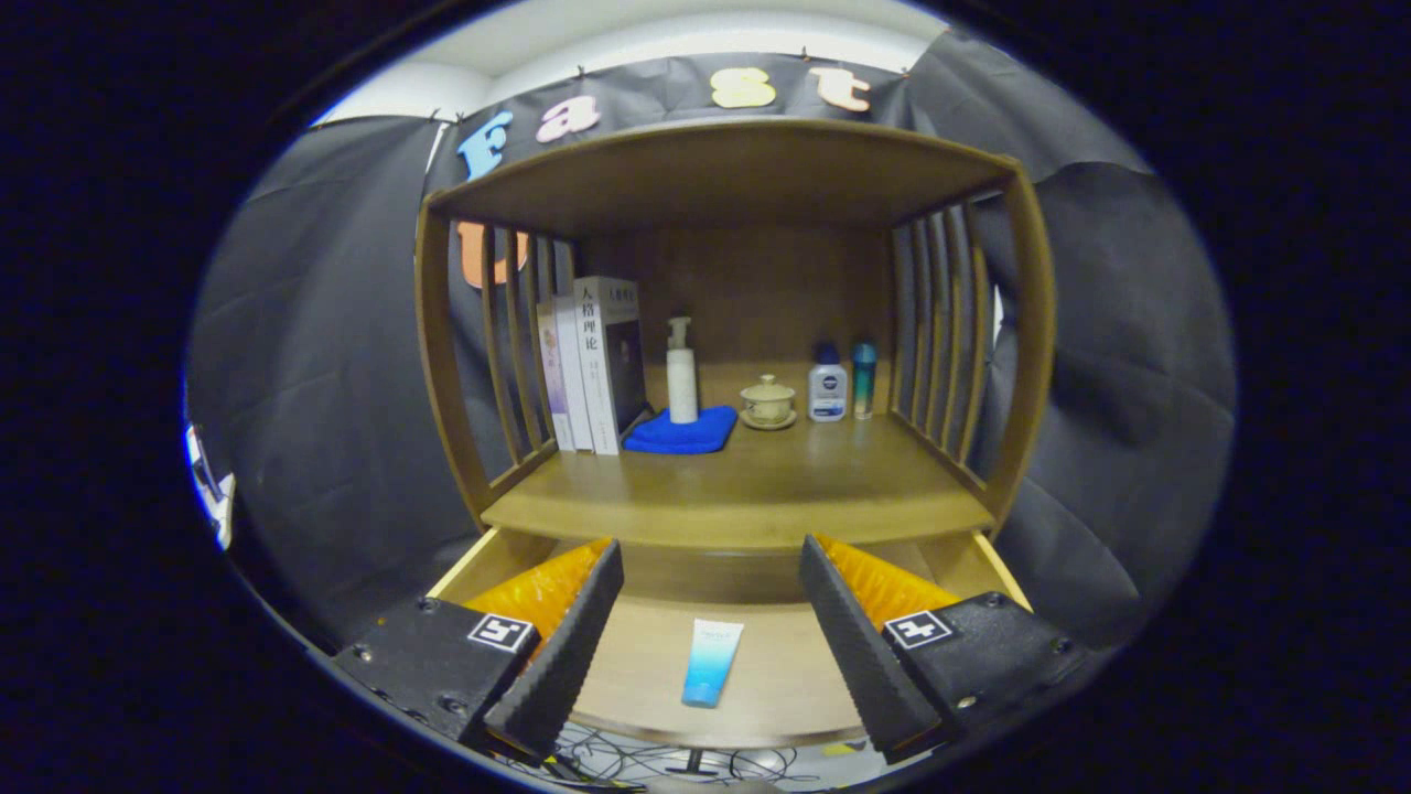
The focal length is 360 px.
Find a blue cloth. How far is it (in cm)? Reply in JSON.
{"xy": [658, 437], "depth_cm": 48.1}
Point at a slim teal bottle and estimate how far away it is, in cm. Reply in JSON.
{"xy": [864, 354], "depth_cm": 52.5}
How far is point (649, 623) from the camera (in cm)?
29.2
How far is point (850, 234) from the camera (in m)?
0.490
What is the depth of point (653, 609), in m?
0.313
